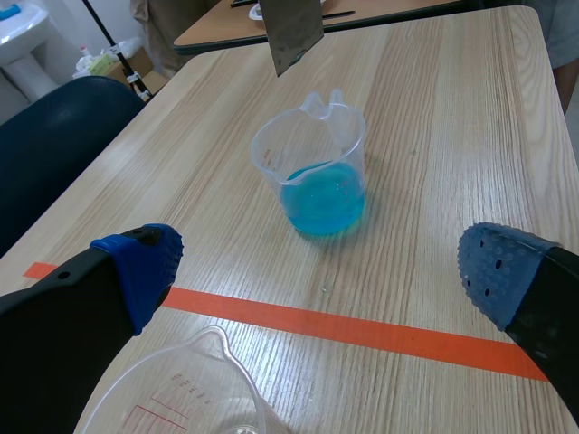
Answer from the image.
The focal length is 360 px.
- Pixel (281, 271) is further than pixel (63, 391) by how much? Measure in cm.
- 23.3cm
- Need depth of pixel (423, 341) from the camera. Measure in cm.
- 23.8cm
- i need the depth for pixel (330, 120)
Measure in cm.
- 31.7cm
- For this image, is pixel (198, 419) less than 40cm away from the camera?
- yes
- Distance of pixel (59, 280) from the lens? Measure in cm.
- 7.3cm
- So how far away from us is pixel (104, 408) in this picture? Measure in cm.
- 17.6cm
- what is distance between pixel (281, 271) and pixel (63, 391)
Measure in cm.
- 23.6cm
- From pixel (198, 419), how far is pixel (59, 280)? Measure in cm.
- 19.8cm
